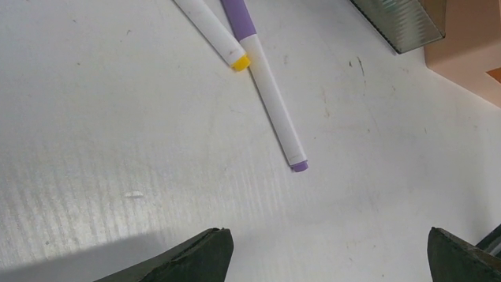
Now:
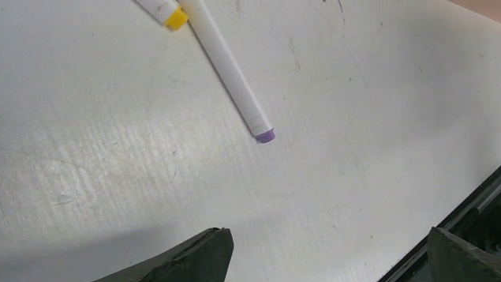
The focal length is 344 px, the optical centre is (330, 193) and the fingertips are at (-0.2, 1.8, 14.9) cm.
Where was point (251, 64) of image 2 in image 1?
[292, 106]
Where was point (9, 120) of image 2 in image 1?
[108, 122]
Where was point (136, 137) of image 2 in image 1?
[197, 151]
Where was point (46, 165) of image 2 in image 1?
[127, 162]
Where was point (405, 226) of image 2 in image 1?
[412, 271]
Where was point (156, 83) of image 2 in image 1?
[219, 110]
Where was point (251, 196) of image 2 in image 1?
[282, 218]
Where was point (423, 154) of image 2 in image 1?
[428, 205]
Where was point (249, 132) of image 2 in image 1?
[286, 161]
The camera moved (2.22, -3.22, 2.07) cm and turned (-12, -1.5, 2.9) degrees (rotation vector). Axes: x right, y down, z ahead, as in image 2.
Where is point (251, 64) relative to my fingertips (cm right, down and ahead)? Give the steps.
In image 1: (292, 106)
Lens distortion: small
Corrected for the turn = (292, 106) rotated by (12, 1.5, -2.9) degrees = (292, 26)
Disparity in x = 292 − 251 = 41 px
Pixels from centre = 292 − 330 = -38 px
Depth = (focal length × move right − pixels from centre × move ahead) / disparity = (344 × 2.22 − (-38) × 2.07) / 41 = (763.68 − (-78.66)) / 41 = 842.34 / 41 = 20.5 cm
Right of the camera = (x − centre x) × depth / focal length = (251 − 330) × 20.5 / 344 = -4.7 cm
Down from the camera = (y − centre y) × depth / focal length = (64 − 193) × 20.5 / 344 = -7.7 cm
From the fingertips = (right, down, depth) − fingertips = (-4.7, -7.7, 20.5) − (-0.2, 1.8, 14.9) = (-4.5, -9.5, 5.6) cm
Between the fingers? no
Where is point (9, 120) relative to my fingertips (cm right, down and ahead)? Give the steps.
In image 1: (108, 122)
Lens distortion: small
Corrected for the turn = (108, 122) rotated by (12, 1.5, -2.9) degrees = (101, 56)
Disparity in x = 101 − 9 = 92 px
Pixels from centre = 101 − 330 = -229 px
Depth = (focal length × move right − pixels from centre × move ahead) / disparity = (344 × 2.22 − (-229) × 2.07) / 92 = (763.68 − (-474.03)) / 92 = 1237.71 / 92 = 13.5 cm
Right of the camera ≈ -12.8 cm
Down from the camera ≈ -2.9 cm
From the fingertips = (right, down, depth) − fingertips = (-12.8, -2.9, 13.5) − (-0.2, 1.8, 14.9) = (-12.6, -4.7, -1.4) cm
Between the fingers? no
